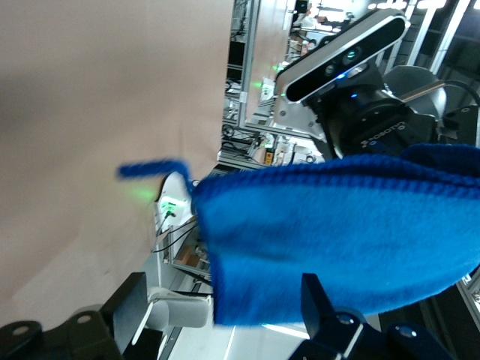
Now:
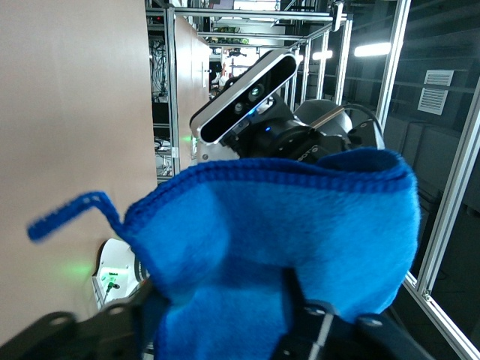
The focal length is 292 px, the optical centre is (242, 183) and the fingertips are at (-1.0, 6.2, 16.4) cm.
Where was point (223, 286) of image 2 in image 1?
[279, 260]
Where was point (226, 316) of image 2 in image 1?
[279, 280]
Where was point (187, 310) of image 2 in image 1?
[244, 271]
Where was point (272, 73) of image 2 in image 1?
[375, 37]
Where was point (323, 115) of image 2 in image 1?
[418, 88]
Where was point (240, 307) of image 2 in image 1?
[293, 275]
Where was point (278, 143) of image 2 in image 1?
[362, 113]
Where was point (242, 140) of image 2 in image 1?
[324, 103]
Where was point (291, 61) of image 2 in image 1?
[400, 24]
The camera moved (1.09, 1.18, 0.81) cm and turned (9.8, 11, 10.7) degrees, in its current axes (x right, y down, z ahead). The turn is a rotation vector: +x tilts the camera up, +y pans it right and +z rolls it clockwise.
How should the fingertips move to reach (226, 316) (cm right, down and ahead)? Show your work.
Same point in image 1: (279, 280)
Lens distortion: small
With the camera's turn undone = (279, 280) rotated by (-9.8, -11, -10.7) degrees = (247, 334)
Disparity in x = 247 - 226 = 21 px
Pixels from centre = 247 - 242 = 5 px
Depth = (focal length * move right - pixels from centre * move ahead) / disparity = (292 * 1.09 - 5 * 0.81) / 21 = (318.28 - 4.05) / 21 = 314.23 / 21 = 15.0 cm
Right of the camera = (x - centre x) * depth / focal length = (226 - 242) * 15.0 / 292 = -0.8 cm
Down from the camera = (y - centre y) * depth / focal length = (316 - 183) * 15.0 / 292 = 6.8 cm
Offset = (right, down, depth) - fingertips = (-0.8, 6.8, 15.0) - (-1.0, 6.2, 16.4) = (0.2, 0.6, -1.4) cm
Between the fingers? yes
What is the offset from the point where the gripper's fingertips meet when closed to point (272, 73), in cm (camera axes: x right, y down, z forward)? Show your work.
Same point in image 1: (375, 37)
Lens distortion: small, but the parallax is too slight for a reliable depth
Estimated depth ≈ 25.5 cm
Right of the camera = (x - centre x) * depth / focal length = (272 - 242) * 25.5 / 292 = 2.6 cm
Down from the camera = (y - centre y) * depth / focal length = (73 - 183) * 25.5 / 292 = -9.6 cm
Offset = (right, down, depth) - fingertips = (2.6, -9.6, 25.5) - (-1.0, 6.2, 16.4) = (3.6, -15.8, 9.1) cm
Between the fingers? no
